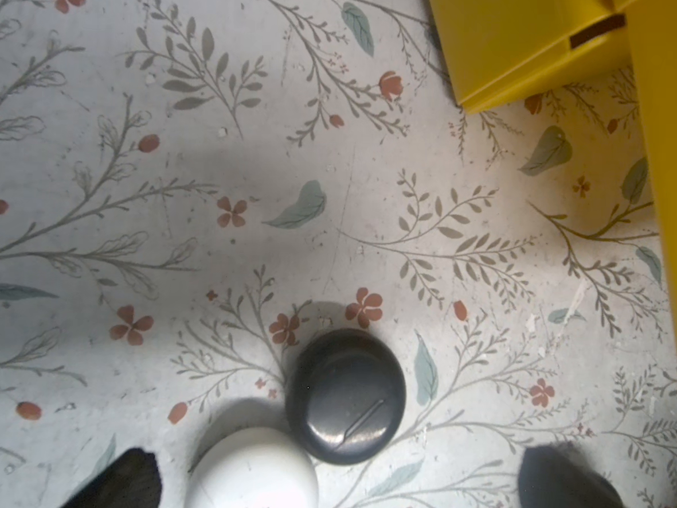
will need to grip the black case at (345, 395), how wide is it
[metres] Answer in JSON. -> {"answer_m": 0.047}
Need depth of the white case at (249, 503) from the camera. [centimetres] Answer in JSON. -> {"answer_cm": 13.5}
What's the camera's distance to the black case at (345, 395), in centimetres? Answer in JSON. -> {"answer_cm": 14.5}
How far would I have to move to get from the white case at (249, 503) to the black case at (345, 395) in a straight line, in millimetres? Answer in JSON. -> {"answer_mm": 48}
